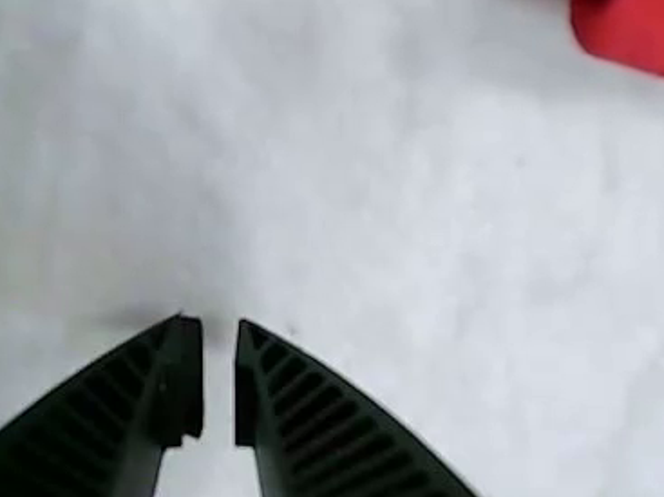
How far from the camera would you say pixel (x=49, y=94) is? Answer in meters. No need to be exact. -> 0.11 meters
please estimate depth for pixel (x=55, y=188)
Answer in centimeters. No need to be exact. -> 12 centimeters
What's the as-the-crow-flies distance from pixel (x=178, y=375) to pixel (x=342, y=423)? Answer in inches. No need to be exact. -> 1 inch
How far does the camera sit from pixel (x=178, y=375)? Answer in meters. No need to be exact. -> 0.11 meters
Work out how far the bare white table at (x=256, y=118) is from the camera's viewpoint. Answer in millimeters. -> 117 millimeters
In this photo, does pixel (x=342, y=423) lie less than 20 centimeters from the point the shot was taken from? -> yep
